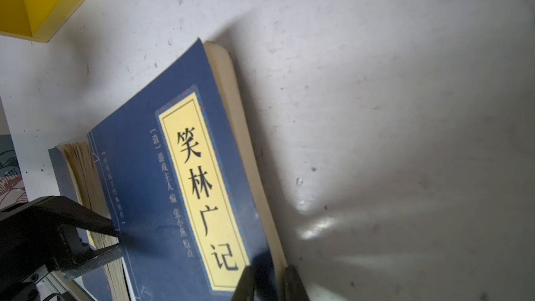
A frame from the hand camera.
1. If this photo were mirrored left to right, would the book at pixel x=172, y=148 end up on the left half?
no
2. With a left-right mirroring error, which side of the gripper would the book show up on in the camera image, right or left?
right
